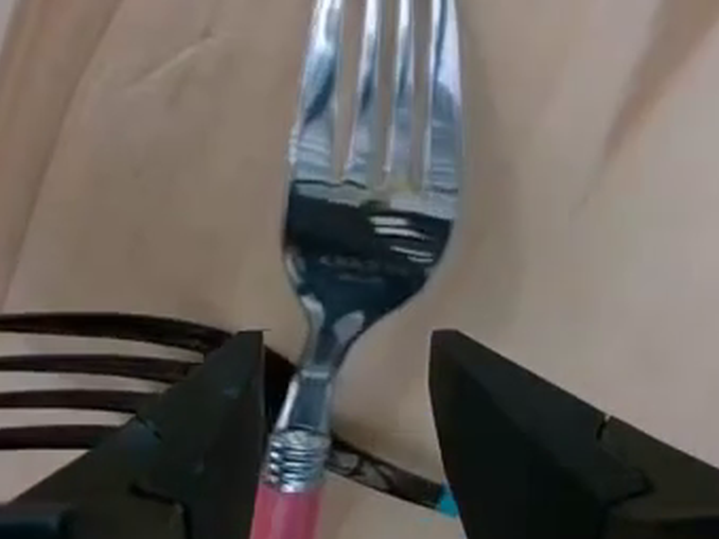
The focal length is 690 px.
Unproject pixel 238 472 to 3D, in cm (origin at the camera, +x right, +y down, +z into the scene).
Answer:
(-1.4, 2.3, 7.9)

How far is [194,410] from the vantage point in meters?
0.074

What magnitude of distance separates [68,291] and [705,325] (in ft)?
0.416

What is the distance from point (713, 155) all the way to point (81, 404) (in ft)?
0.414

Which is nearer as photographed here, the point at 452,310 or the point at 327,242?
the point at 327,242

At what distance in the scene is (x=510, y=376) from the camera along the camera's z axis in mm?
90

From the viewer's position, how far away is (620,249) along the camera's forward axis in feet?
0.454

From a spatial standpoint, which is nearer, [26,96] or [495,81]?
[26,96]

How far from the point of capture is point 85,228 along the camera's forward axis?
105 millimetres

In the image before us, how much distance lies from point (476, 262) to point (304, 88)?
0.047m

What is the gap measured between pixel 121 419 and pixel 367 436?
0.151 ft

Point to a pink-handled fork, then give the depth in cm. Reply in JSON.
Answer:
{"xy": [357, 175], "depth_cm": 10.6}

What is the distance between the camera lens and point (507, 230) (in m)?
0.129

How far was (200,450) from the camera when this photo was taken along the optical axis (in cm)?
6.5

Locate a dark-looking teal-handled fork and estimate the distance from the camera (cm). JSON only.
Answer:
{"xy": [81, 400], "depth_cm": 11.3}

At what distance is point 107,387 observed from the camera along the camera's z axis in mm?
114

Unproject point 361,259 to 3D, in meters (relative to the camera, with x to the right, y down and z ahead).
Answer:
(0.000, -0.002, 0.107)

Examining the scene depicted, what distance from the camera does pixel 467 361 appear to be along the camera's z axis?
9.4cm
